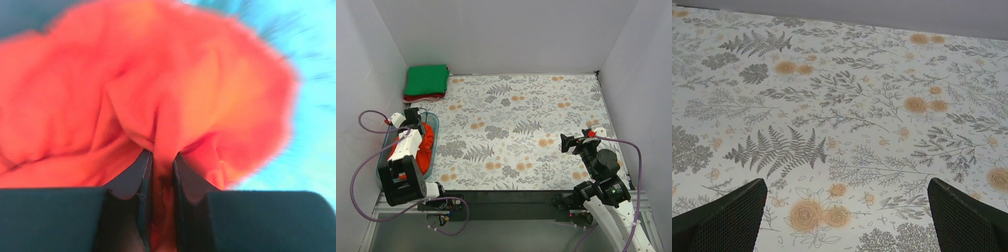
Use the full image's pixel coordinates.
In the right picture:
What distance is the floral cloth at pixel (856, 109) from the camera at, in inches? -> Roughly 19.4 inches.
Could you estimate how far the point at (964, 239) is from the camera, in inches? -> Roughly 3.9 inches.
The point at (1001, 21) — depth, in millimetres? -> Roughly 622 millimetres.
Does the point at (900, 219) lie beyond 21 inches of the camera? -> No.
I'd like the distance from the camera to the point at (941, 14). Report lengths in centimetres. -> Roughly 64.5 centimetres.
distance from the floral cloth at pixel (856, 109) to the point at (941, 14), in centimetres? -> Roughly 33.3 centimetres.
